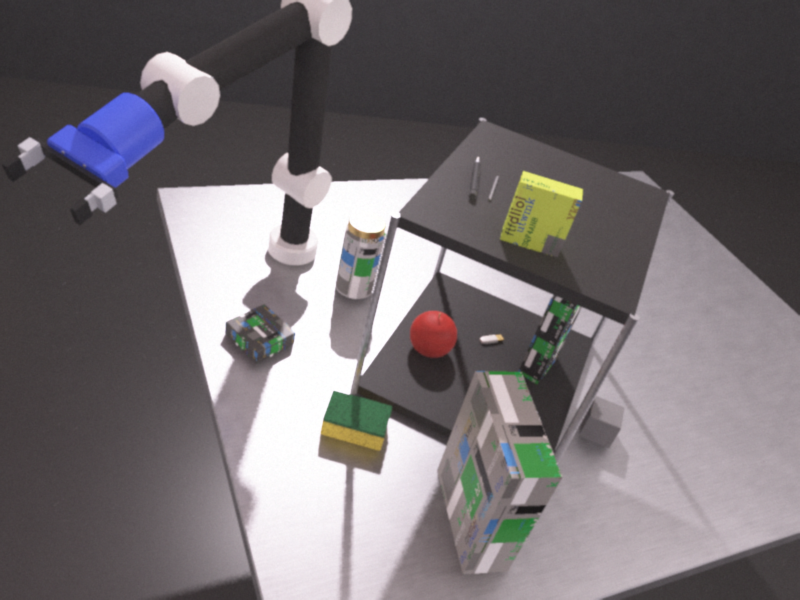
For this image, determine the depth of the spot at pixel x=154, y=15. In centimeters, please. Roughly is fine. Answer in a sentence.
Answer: That's 299 cm.
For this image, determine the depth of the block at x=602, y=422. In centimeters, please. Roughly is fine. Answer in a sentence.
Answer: That's 110 cm.
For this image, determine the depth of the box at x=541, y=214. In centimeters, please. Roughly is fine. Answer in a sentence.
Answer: That's 86 cm.
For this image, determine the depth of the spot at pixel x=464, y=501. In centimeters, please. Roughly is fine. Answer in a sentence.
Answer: That's 91 cm.
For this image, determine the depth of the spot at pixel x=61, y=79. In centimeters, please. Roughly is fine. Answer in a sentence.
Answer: That's 311 cm.
